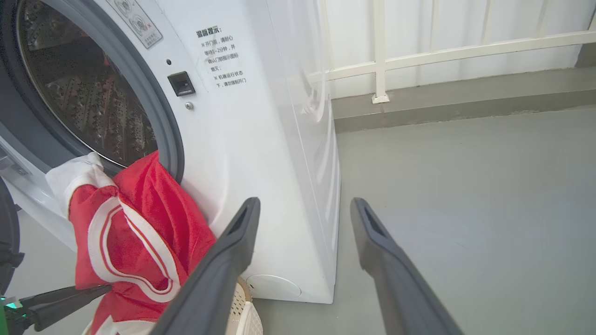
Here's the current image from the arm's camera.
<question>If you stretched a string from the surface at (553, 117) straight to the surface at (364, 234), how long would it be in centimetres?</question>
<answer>approximately 114.5 cm</answer>
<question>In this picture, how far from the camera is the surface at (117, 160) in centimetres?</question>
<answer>approximately 42.8 cm</answer>
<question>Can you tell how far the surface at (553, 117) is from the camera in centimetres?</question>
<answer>approximately 76.8 cm</answer>
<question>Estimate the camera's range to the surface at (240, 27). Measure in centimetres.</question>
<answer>approximately 16.3 cm</answer>
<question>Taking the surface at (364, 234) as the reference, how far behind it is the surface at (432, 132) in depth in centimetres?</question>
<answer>approximately 76.1 cm</answer>
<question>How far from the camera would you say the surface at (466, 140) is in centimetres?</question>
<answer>approximately 76.9 cm</answer>
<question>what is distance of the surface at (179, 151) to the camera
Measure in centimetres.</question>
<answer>approximately 27.1 cm</answer>
